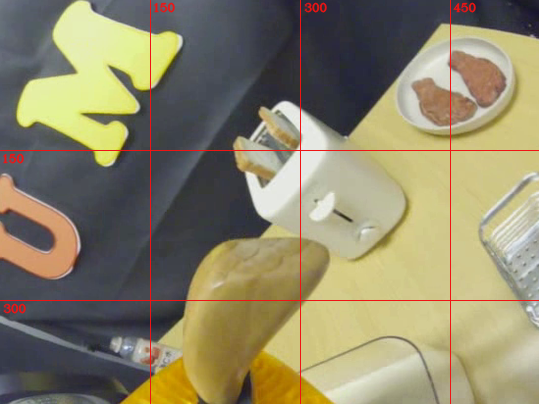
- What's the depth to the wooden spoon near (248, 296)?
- 8 centimeters
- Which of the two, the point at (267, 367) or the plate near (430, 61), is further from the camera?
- the plate near (430, 61)
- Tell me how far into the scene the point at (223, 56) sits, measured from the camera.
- 56 centimeters
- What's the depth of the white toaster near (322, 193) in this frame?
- 33 centimeters
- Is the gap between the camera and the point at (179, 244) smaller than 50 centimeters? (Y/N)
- N
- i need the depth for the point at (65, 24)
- 47 centimeters
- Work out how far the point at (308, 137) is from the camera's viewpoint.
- 35 centimeters
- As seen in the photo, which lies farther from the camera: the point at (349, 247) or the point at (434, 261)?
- the point at (349, 247)
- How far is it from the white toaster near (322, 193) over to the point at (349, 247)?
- 11 centimeters
